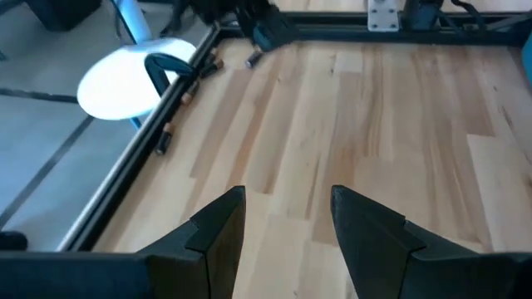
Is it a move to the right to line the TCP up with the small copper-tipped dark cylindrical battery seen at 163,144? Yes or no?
no
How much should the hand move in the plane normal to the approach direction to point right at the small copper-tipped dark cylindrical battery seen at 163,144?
left 15.6 centimetres and down 6.2 centimetres
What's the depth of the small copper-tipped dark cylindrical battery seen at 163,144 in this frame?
around 37.2 centimetres
